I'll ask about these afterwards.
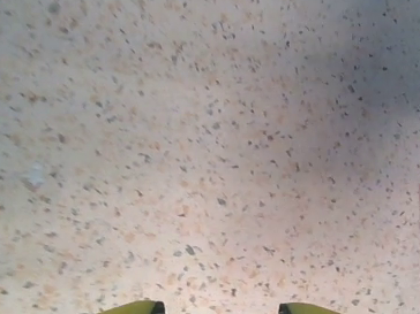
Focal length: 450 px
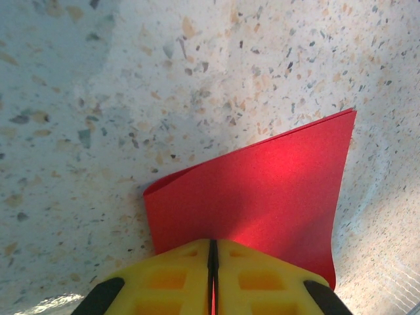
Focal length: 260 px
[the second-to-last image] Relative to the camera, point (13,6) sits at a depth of eighteen centimetres.
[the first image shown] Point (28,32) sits eighteen centimetres from the camera.
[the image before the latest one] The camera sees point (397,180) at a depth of twenty-five centimetres.
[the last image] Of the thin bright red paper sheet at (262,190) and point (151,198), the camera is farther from the thin bright red paper sheet at (262,190).
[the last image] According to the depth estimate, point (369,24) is nine centimetres from the camera.
